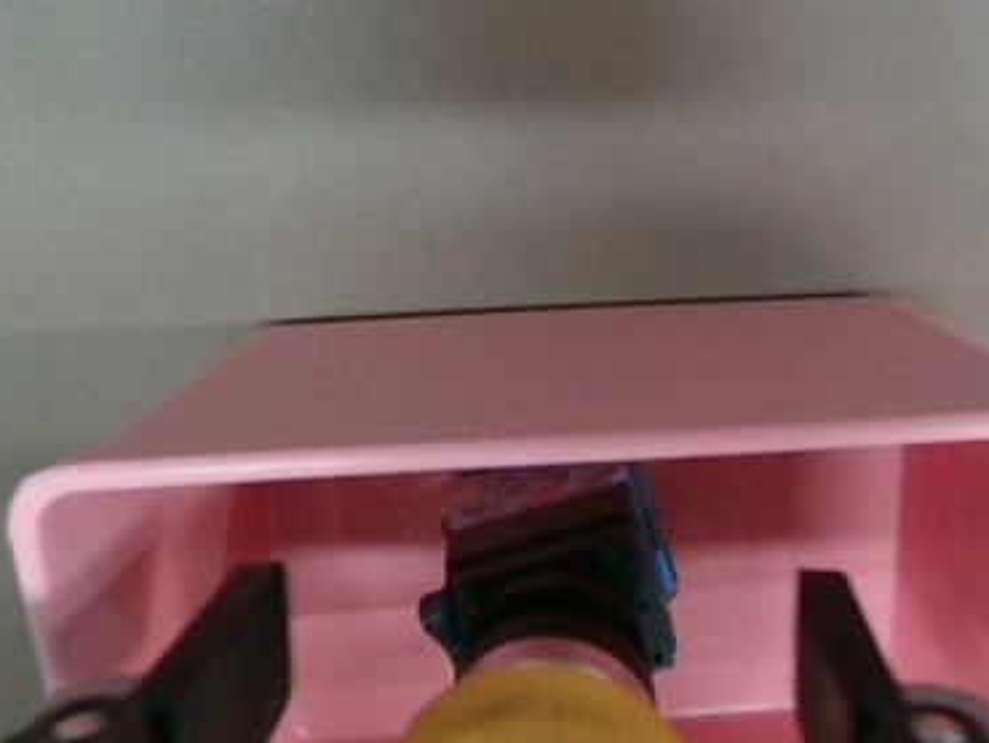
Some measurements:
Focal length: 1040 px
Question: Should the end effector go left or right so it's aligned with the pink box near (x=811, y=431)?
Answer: The answer is right.

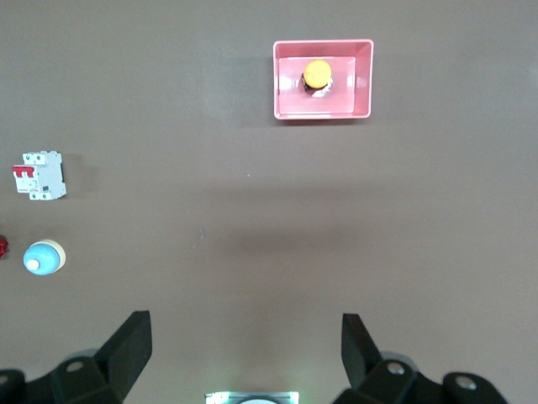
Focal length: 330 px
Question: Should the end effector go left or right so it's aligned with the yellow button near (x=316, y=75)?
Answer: The answer is right.

